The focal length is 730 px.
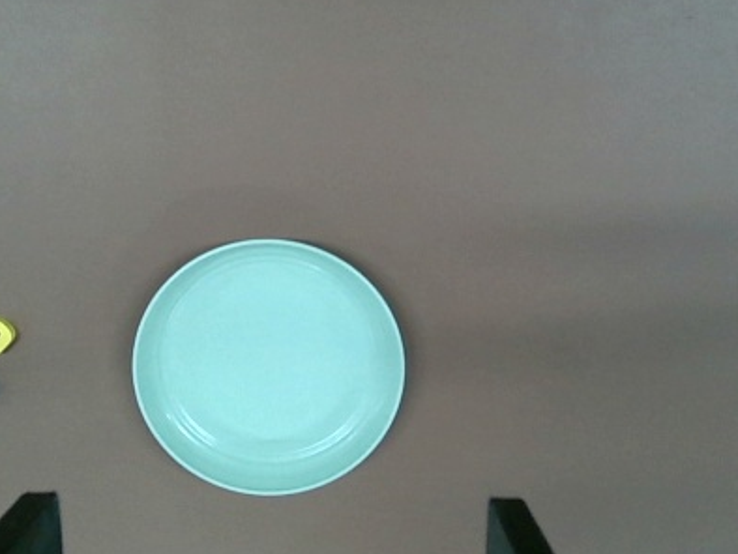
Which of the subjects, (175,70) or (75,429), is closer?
(175,70)

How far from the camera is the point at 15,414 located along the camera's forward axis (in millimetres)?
548

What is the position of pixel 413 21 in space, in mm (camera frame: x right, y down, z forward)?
(30, -178, 501)

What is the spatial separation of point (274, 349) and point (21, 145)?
0.235 metres

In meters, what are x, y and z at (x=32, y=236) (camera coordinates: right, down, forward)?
(-0.247, -0.029, 0.517)

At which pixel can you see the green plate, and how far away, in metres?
[270, 364], 0.550 metres

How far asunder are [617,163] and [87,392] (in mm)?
433

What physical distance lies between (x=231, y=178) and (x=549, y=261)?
0.799ft

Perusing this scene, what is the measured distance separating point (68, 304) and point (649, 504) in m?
0.485

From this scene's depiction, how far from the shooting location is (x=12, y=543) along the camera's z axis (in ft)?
0.410

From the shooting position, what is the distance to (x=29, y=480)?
1.844 feet

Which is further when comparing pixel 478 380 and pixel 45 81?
pixel 478 380

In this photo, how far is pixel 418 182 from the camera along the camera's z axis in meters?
0.528

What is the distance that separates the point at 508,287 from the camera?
0.552m

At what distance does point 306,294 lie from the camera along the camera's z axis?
0.538 meters

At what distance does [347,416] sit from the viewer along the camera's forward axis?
56.0 centimetres

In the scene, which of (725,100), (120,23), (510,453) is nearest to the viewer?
(120,23)

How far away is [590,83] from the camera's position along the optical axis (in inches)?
20.49
